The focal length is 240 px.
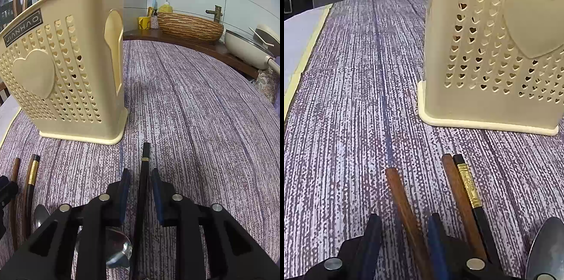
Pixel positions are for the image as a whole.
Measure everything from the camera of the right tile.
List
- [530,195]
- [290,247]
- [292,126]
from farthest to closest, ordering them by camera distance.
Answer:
[292,126] → [530,195] → [290,247]

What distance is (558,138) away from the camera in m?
0.191

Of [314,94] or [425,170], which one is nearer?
[425,170]

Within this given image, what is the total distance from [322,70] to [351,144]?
0.367 feet

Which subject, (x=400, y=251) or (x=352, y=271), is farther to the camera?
(x=400, y=251)

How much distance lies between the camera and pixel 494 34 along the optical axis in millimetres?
125

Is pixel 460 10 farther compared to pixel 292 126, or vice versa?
pixel 292 126

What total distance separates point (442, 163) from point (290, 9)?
762 mm

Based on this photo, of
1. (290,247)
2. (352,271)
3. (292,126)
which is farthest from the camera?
(292,126)

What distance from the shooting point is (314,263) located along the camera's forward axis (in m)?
0.101

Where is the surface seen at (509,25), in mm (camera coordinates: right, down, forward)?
(51, -67, 119)

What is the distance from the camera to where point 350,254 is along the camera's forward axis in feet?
0.258

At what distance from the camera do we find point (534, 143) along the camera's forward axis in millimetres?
182

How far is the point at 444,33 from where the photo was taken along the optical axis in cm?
12.6

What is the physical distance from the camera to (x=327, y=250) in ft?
0.354

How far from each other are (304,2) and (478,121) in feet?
2.242

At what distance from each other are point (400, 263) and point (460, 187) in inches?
2.26

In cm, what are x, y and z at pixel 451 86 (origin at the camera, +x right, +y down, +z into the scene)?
(1.9, -3.6, 15.7)

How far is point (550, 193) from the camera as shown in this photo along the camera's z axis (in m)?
0.148

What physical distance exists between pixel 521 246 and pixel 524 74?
11.1cm

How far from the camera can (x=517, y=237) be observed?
125mm

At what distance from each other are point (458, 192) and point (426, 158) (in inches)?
1.35

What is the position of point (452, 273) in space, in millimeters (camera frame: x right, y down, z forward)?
(10, 45, 70)
